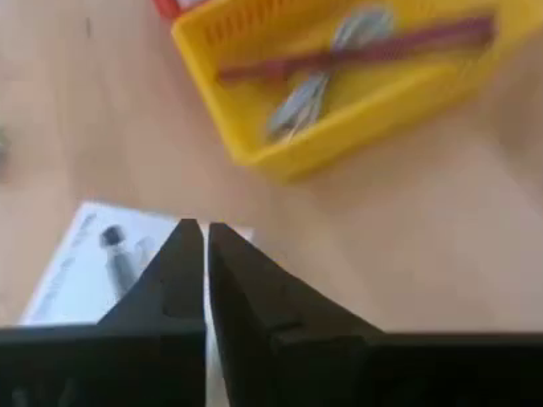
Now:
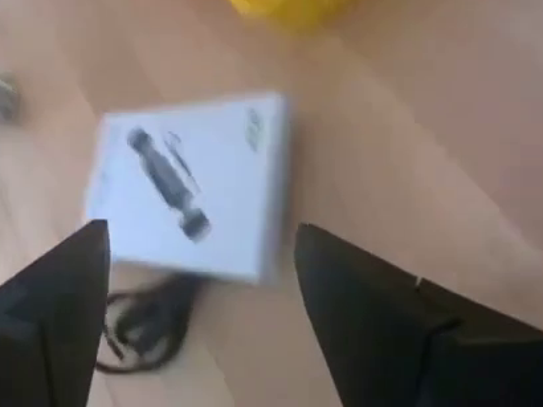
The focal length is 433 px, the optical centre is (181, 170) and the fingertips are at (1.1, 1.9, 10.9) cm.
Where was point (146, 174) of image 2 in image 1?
[110, 270]
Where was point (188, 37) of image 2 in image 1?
[180, 152]
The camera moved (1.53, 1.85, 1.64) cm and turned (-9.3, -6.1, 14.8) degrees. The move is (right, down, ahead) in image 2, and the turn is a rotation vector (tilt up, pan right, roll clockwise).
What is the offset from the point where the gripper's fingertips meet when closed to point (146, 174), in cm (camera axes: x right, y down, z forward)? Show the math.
In image 1: (110, 270)
Lens distortion: small
With the camera's turn undone = (110, 270) rotated by (9.3, 6.1, -14.8) degrees = (175, 207)
Parallax in y = 207 - 174 = 33 px
Pixels from centre = 207 - 170 = 37 px
Depth = (focal length · move down - pixels from centre · move ahead) / parallax = (433 · 1.85 - 37 · 1.64) / 33 = (801.05 - 60.68) / 33 = 740.37 / 33 = 22.4 cm
Right of the camera = (x - centre x) · depth / focal length = (146 - 181) · 22.4 / 433 = -1.8 cm
Down from the camera = (y - centre y) · depth / focal length = (174 - 170) · 22.4 / 433 = 0.2 cm
Offset = (right, down, depth) - fingertips = (-1.8, 0.2, 22.4) - (1.1, 1.9, 10.9) = (-2.9, -1.7, 11.5) cm
Would closing now pinch that exact spot? no
